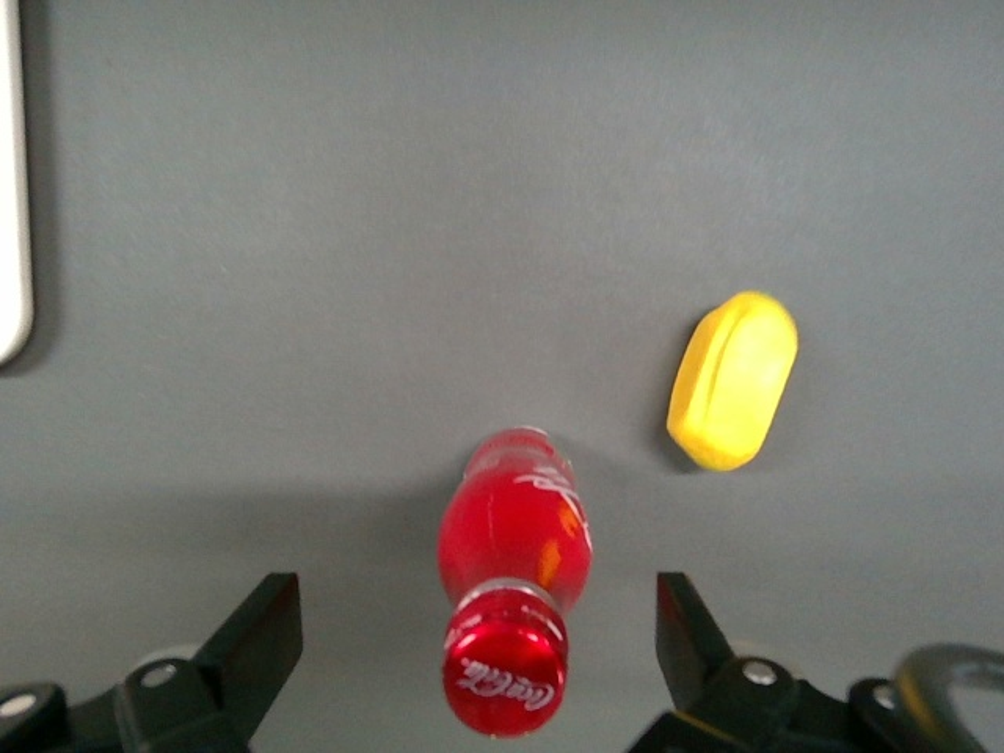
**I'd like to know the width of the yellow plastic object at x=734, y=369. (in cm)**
about 4.7cm

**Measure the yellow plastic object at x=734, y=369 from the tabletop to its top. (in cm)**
about 3.7cm

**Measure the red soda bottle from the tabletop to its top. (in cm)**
about 18.4cm

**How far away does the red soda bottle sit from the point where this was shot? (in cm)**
about 17.1cm

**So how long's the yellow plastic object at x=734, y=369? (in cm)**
about 8.4cm

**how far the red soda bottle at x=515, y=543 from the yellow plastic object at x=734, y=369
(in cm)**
about 15.1cm

